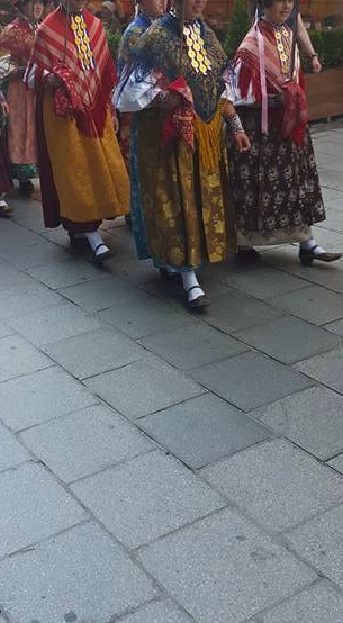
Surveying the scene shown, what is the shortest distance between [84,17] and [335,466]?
136 inches

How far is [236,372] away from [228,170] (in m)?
1.43

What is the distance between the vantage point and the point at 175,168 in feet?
14.6

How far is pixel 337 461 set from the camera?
3.12 meters

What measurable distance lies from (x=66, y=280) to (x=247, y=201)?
1.18 m

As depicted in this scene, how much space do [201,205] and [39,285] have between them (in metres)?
1.14

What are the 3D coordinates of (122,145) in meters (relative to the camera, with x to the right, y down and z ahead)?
(-0.36, -1.20, 6.02)

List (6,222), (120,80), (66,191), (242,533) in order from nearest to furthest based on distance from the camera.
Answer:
1. (242,533)
2. (120,80)
3. (66,191)
4. (6,222)

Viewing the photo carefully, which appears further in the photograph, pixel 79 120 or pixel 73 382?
pixel 79 120

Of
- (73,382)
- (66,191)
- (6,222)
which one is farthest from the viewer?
(6,222)

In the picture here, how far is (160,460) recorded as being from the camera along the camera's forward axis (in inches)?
125

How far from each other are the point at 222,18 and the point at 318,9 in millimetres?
1379

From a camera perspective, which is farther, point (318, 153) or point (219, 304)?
point (318, 153)

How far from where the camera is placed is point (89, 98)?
5.25 m

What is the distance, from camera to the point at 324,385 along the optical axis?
3.67 meters

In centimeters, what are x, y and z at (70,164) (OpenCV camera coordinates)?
(-64, -93, 527)

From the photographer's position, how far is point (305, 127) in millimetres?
4782

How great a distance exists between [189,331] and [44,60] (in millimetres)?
2072

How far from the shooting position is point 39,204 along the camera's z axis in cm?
692

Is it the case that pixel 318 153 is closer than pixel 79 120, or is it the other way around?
pixel 79 120

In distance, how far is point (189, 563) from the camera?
2618 millimetres

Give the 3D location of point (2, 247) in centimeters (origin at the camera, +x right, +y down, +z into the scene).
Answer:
(-116, -44, 576)

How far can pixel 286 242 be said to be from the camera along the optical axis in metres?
5.02
